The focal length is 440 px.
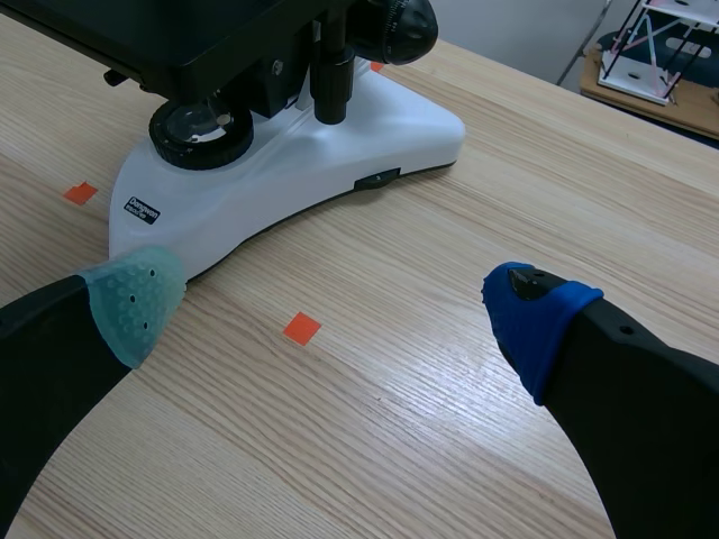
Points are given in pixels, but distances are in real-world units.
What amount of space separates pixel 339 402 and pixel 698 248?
343mm

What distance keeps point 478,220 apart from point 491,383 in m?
0.143

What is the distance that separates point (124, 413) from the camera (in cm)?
26.8

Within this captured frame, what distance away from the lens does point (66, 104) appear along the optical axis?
16.07 inches

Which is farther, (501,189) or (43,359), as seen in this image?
(501,189)

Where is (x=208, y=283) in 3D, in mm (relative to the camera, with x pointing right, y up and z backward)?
(-115, -12, -319)

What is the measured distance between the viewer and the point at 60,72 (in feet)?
1.422

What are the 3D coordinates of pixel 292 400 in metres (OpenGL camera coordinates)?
(-0.048, -0.086, -0.283)

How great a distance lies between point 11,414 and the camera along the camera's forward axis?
0.079m

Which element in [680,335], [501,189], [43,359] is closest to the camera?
[43,359]

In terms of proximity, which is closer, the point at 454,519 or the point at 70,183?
the point at 454,519

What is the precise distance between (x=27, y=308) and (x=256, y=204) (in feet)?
0.759

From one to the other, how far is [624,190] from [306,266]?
31.1cm

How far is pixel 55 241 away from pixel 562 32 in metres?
1.362

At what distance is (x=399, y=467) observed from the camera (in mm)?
269

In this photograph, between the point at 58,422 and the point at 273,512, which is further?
the point at 273,512

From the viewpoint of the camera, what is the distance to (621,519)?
0.274 feet

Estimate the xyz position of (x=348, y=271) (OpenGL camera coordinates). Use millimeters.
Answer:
(-14, -3, -339)

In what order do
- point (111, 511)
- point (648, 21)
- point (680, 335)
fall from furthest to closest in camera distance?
1. point (648, 21)
2. point (680, 335)
3. point (111, 511)

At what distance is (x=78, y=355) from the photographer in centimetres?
9.3

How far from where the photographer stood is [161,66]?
0.518 feet

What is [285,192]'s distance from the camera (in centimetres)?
32.2

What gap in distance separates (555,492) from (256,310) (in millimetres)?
228
